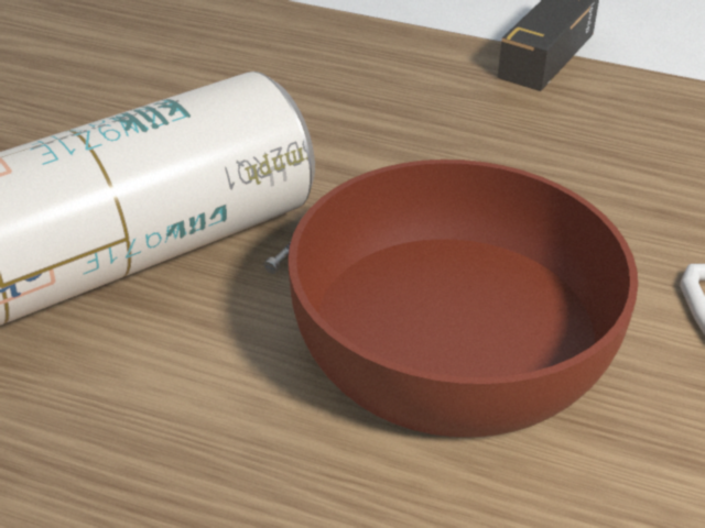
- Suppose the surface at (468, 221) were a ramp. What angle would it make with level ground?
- 68 degrees
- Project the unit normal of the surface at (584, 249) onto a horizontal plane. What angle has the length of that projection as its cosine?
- 11 degrees
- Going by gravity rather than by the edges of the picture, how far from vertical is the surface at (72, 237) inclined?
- 21 degrees
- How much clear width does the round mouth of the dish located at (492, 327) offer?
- 10.6 centimeters
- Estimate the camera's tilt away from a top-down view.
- 50 degrees
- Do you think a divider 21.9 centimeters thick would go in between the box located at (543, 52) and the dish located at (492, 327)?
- no
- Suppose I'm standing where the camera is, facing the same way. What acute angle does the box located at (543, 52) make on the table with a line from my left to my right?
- 59 degrees
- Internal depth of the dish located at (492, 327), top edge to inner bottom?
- 2.9 centimeters
